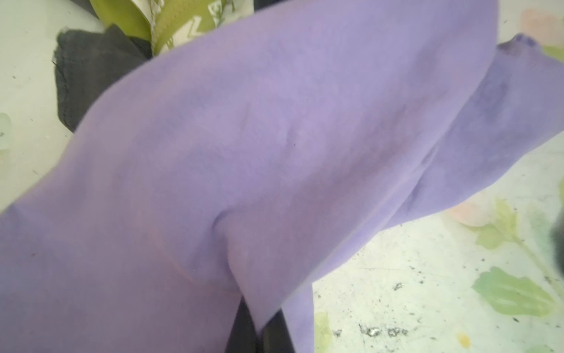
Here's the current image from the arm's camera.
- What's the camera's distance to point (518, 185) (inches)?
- About 8.0 inches.
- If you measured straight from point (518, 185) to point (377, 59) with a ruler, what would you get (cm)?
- About 17.8 centimeters.
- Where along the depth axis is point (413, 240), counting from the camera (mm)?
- About 188 millimeters.
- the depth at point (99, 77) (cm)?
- About 12.7 centimeters.
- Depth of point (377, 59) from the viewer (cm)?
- About 10.6 centimeters.
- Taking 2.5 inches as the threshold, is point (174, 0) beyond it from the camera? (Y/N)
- Y.
